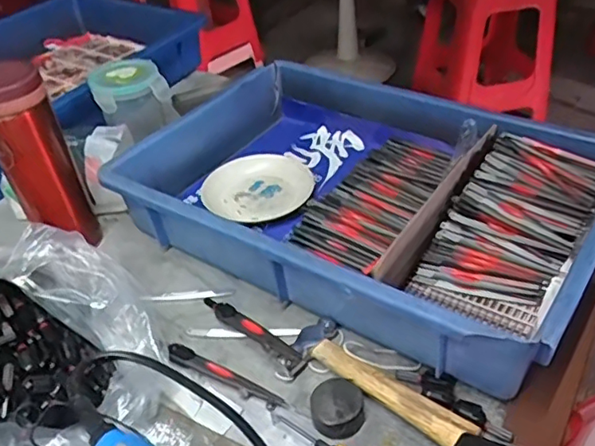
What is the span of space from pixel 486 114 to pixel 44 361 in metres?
0.475

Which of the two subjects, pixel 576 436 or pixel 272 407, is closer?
pixel 272 407

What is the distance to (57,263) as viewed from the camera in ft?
1.513

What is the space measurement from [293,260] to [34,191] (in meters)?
0.265

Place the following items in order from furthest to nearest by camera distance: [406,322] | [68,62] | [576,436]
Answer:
1. [68,62]
2. [576,436]
3. [406,322]

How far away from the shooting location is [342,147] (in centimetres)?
71.5

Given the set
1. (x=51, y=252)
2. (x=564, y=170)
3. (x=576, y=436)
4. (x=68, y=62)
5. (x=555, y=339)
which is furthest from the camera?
(x=68, y=62)

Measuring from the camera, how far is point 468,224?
1.700ft

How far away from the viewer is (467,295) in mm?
497

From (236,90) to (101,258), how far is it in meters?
0.301

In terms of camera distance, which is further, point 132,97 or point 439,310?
point 132,97

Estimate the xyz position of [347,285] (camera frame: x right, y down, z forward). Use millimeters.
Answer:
(37, 46, 425)

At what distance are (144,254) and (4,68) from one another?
0.682 ft

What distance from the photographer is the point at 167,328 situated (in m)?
0.517

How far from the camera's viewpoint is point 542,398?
45.3 centimetres

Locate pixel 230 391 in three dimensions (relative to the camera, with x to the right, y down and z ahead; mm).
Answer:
(-52, 131, 448)

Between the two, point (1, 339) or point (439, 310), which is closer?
point (439, 310)

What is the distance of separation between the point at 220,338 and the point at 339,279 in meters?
0.130

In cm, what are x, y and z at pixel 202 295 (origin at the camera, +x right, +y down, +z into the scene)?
(-8.7, 6.6, 53.4)

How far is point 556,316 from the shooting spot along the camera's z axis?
0.370 meters

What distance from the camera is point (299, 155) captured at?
70.7 centimetres

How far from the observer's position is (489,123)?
601 millimetres

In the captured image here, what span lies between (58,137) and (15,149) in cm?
3.8
